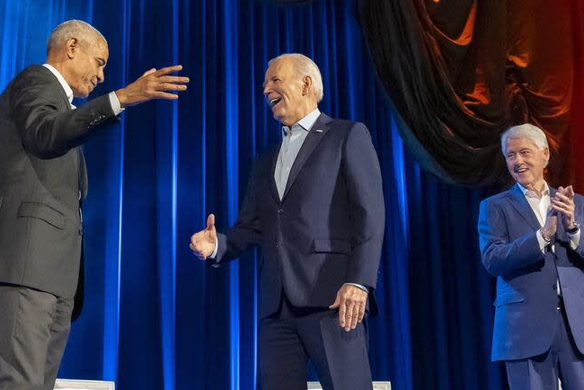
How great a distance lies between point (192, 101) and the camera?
3.98m

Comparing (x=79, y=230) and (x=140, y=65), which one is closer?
(x=79, y=230)

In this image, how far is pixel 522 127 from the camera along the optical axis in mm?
3160

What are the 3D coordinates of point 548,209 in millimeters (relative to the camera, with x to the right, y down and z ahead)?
(924, 53, 2783)

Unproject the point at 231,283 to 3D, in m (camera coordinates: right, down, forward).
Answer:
(-0.30, 0.44, 3.86)

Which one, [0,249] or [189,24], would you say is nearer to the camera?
[0,249]

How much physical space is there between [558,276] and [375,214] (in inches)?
37.5

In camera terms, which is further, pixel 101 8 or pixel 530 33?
pixel 530 33

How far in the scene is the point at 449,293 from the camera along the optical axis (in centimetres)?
445

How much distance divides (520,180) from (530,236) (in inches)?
14.8

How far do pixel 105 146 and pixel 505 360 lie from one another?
6.87 feet

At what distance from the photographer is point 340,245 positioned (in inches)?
91.7

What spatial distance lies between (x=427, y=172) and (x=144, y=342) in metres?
1.90

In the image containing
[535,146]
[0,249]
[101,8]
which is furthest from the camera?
[101,8]

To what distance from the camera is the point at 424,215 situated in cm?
449

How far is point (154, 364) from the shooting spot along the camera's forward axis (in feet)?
11.8

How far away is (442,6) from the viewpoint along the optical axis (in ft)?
15.0

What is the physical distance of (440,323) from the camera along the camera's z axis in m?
4.30

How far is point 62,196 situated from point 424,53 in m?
2.77

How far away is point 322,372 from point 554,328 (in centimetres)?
101

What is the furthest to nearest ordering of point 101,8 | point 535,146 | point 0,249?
1. point 101,8
2. point 535,146
3. point 0,249

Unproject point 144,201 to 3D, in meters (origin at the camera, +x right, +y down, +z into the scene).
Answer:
(-0.72, 0.03, 3.77)

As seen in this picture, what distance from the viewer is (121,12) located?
3.90 metres
